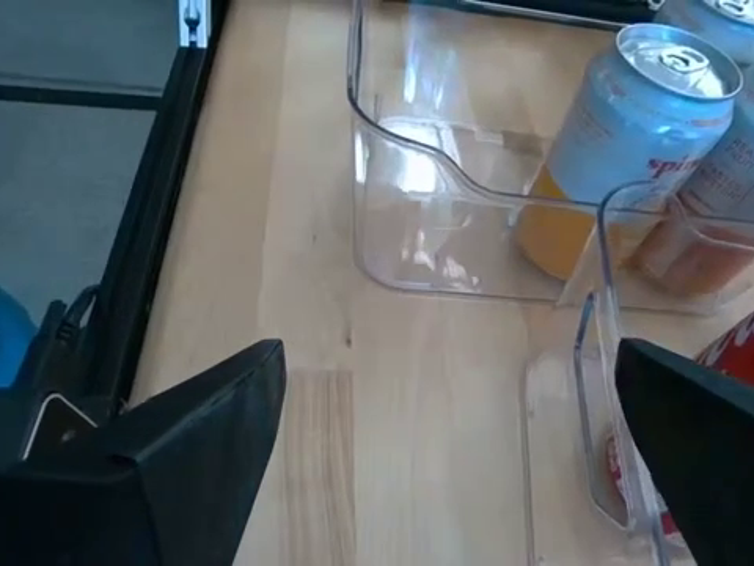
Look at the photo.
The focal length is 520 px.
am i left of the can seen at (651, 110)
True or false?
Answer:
True
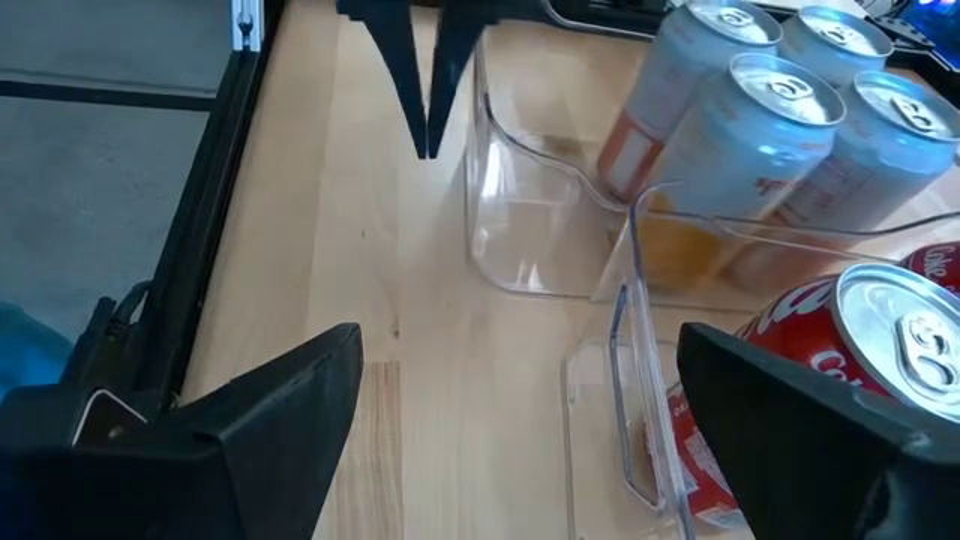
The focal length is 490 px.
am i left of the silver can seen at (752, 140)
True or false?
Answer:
True
